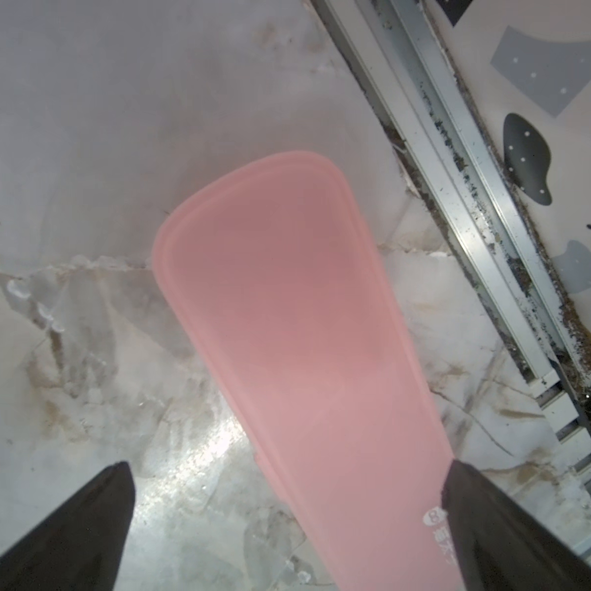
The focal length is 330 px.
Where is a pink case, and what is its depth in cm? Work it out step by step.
Pixel: (273, 281)
Edges: (242, 426), (413, 348)
Size in pixels = √((413 - 242)² + (426 - 348)²) = 188 px
Real size ≈ 7.3 cm
Distance from the camera = focal length · real size / size in pixels = 330 · 7.3 / 188 = 12.8 cm
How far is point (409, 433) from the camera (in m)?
0.14
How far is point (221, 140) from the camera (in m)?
0.12
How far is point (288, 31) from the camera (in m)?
0.12
